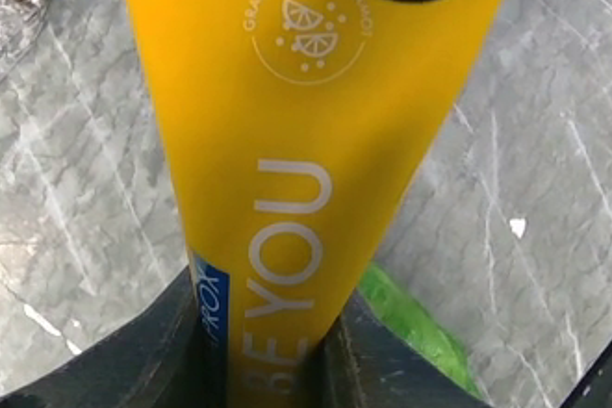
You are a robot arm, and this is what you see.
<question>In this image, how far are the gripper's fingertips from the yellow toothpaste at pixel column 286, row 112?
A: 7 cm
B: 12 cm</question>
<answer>A</answer>
